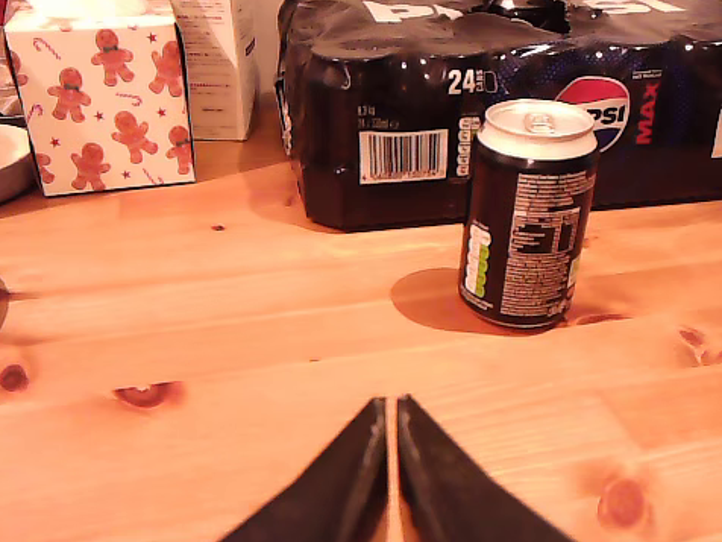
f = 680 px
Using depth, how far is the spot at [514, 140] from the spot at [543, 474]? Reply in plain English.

The distance separating the spot at [514, 140] and the spot at [543, 474] is roughly 15.7 cm.

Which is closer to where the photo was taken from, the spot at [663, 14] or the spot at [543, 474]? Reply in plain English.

Between the spot at [663, 14] and the spot at [543, 474], the one that comes first in depth is the spot at [543, 474].

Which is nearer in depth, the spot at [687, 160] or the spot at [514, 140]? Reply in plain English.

Of the spot at [687, 160] and the spot at [514, 140], the one in front from the camera's view is the spot at [514, 140].

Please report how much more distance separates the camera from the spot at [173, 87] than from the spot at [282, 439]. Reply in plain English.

From the viewpoint, the spot at [173, 87] is farther than the spot at [282, 439] by approximately 19.6 cm.

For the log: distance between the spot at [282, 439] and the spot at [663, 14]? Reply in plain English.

As the crow flies, the spot at [282, 439] to the spot at [663, 14] is 44.8 cm.

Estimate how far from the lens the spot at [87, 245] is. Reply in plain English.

The camera is separated from the spot at [87, 245] by 47.0 cm.

